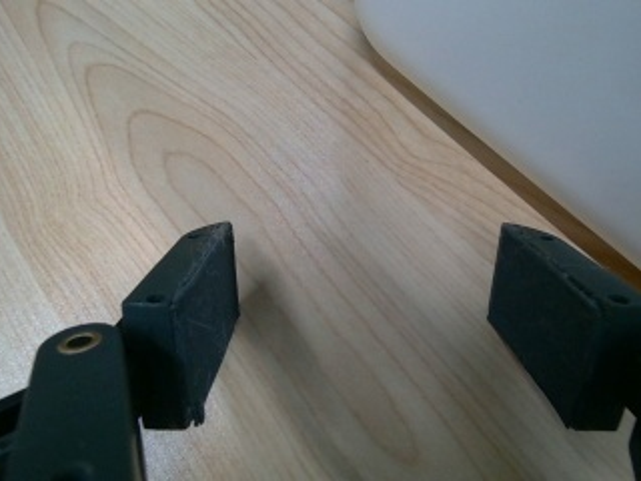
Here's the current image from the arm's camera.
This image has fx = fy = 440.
distance from camera to the bare tabletop near (107, 129)? Report lengths in millimetres. 135 millimeters
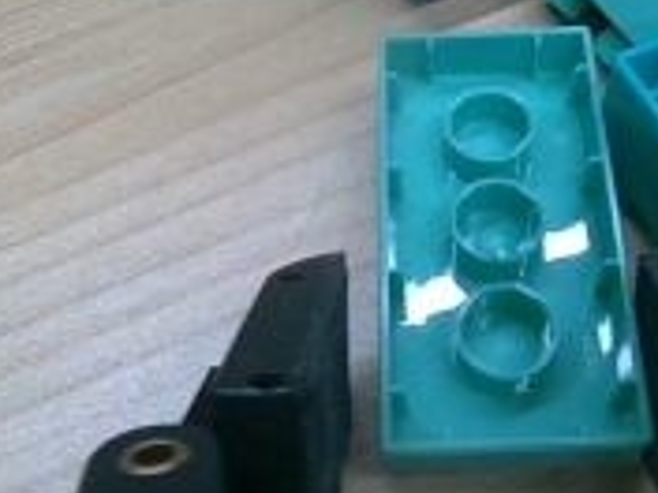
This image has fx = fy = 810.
distance from camera to the teal plate near (506, 252)? Report lengths in millimetres. 96 millimeters
